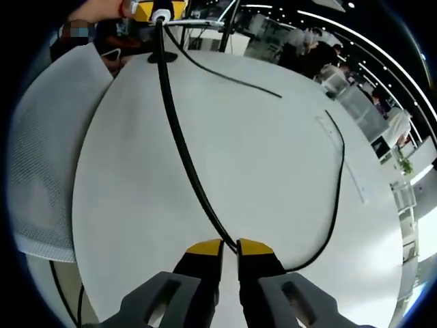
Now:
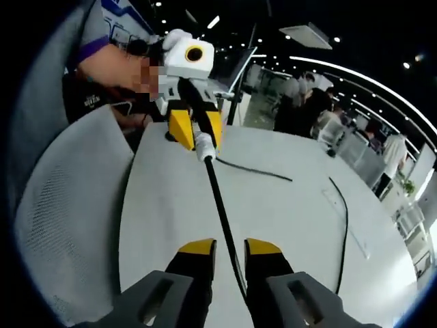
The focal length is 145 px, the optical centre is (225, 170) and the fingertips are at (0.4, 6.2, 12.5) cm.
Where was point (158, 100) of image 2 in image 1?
[129, 4]
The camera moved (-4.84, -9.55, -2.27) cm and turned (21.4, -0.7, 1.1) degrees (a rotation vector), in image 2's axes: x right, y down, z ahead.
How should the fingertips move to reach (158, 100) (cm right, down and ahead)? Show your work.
Match in image 1: (129, 4)
Lens distortion: too large to triangulate
Depth by eye ≈ 16.4 cm
Right of the camera ≈ -9.0 cm
Down from the camera ≈ -9.5 cm
Offset = (right, down, depth) − fingertips = (-9.0, -9.5, 16.4) − (0.4, 6.2, 12.5) = (-9.4, -15.7, 3.9) cm
Is that point where the fingertips would close? no
